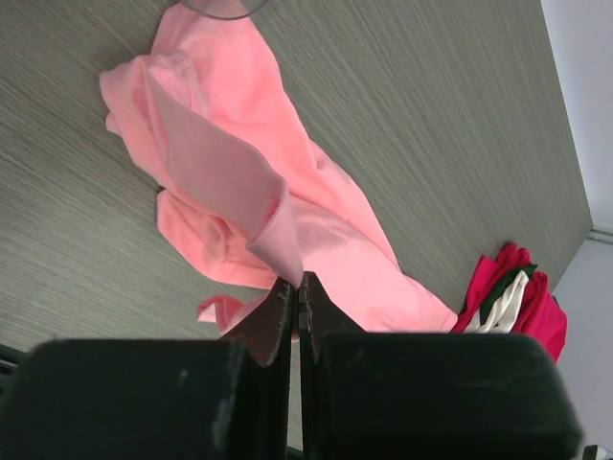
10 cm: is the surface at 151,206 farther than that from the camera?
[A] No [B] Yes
[B] Yes
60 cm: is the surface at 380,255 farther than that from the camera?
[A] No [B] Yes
[A] No
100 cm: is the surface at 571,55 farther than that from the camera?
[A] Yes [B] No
[B] No
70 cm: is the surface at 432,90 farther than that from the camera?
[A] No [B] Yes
[A] No
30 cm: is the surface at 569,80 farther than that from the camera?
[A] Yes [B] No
[A] Yes
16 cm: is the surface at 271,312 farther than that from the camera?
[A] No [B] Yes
[A] No
